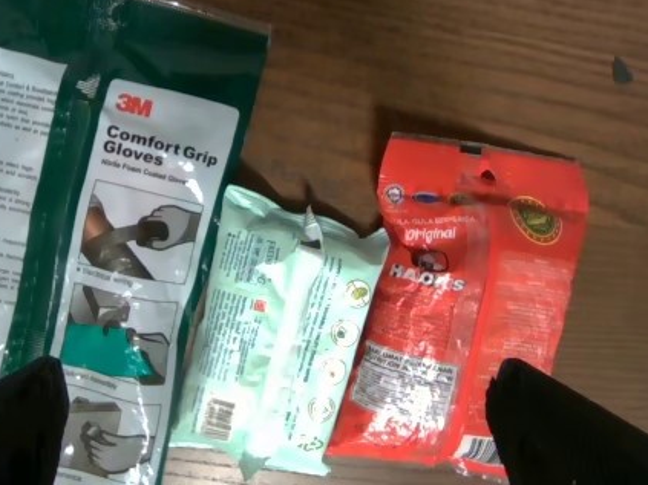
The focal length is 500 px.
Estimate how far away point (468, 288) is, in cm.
22.2
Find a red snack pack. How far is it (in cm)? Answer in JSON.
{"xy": [471, 318], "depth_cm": 22.1}
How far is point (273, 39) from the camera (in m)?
0.24
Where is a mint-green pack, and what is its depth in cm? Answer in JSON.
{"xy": [279, 334], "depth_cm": 22.8}
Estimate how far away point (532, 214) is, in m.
0.23
